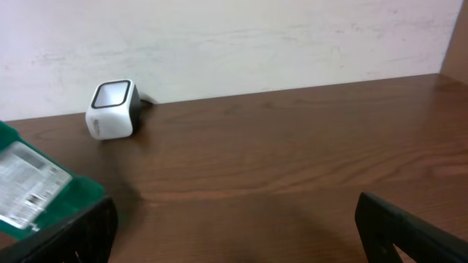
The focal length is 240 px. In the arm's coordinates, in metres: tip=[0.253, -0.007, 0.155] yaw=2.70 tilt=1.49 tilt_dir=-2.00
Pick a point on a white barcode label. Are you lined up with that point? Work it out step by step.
White barcode label: at (34, 179)
Where the gripper would land if lowered straight down: below the image
Gap right in the image ~ -0.177 m
Gap up in the image ~ 0.088 m
Image right, in the arm's axes = (cos(yaw), sin(yaw)) = (cos(2.70), sin(2.70)) = (-0.904, 0.427)
Image up, in the arm's axes = (-sin(yaw), cos(yaw)) = (-0.427, -0.904)
Move = gap right * image right + gap up * image up = -0.177 * (-0.904, 0.427) + 0.088 * (-0.427, -0.904) = (0.122, -0.155) m
Target = tip + move = (0.253, -0.007) + (0.122, -0.155) = (0.375, -0.162) m
Length of the move = sqrt(0.122**2 + (-0.155)**2) = 0.197 m
Lined up (within 0.02 m)? 0.197 >= 0.02, so no
